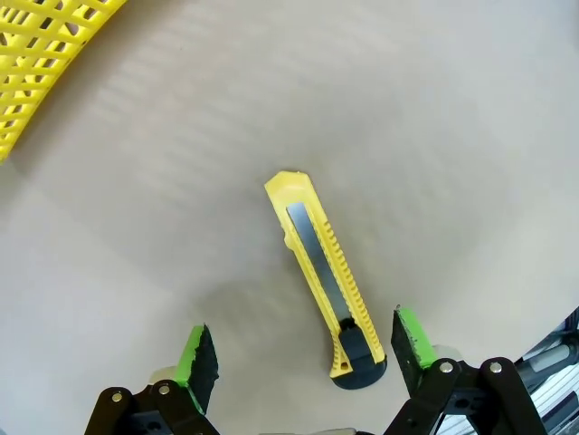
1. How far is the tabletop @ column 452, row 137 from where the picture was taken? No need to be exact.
16 cm
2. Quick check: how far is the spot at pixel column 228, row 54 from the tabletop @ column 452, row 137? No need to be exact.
13 cm
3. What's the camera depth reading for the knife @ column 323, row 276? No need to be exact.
17 cm
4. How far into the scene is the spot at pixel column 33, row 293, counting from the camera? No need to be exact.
20 cm
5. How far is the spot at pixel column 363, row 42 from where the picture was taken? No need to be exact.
15 cm
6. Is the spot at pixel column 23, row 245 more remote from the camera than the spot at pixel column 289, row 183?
Yes
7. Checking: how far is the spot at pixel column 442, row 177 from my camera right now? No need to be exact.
16 cm
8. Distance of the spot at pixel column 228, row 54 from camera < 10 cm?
No
